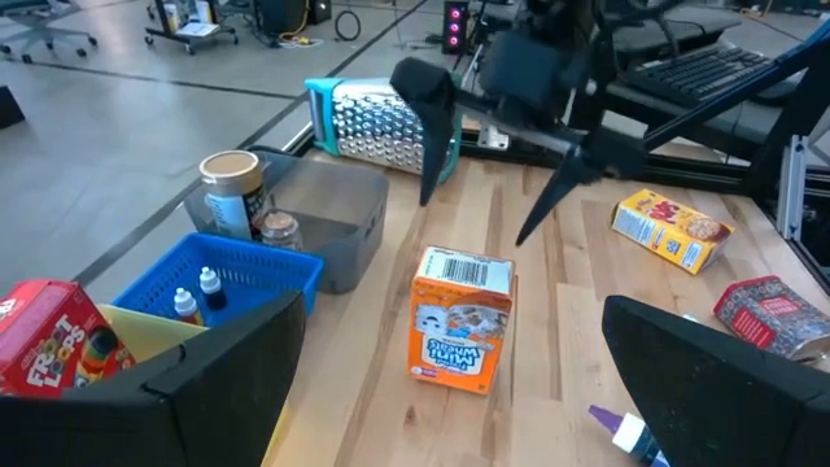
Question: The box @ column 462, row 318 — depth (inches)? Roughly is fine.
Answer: 12 inches.

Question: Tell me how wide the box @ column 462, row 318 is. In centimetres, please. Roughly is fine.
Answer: 7 centimetres.

